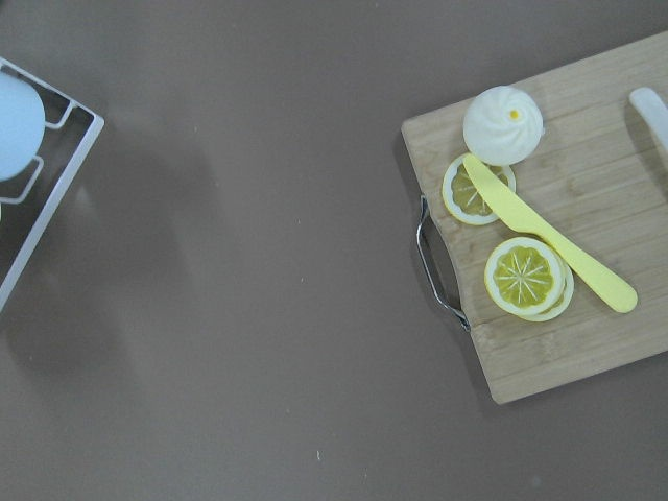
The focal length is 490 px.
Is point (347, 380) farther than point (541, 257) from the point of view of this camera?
Yes

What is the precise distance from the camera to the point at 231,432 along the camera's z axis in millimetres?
412

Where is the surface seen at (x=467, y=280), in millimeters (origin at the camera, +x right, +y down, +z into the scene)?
(106, 21, 389)

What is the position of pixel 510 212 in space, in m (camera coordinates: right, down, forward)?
(0.138, -0.032, 0.380)

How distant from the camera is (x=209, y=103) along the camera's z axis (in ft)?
1.396

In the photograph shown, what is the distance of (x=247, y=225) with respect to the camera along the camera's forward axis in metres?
0.419

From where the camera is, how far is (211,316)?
0.418 metres

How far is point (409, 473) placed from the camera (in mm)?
401

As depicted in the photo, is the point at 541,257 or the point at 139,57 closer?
the point at 541,257

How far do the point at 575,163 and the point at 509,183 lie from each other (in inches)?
2.20

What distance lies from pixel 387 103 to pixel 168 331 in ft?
0.892

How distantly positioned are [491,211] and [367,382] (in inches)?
6.79

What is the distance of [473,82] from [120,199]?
0.321 metres

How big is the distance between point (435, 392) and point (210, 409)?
0.626 ft

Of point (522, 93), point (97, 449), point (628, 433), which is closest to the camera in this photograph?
point (522, 93)

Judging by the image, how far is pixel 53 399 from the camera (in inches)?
16.68

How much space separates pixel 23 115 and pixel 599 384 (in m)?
0.477

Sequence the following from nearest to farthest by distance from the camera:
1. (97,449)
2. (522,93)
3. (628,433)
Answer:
(522,93) < (628,433) < (97,449)

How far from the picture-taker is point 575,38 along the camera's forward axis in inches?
16.03

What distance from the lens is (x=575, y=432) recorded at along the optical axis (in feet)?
1.292

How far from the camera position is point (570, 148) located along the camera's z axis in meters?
0.389

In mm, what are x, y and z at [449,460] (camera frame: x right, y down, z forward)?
(94, 171, 399)
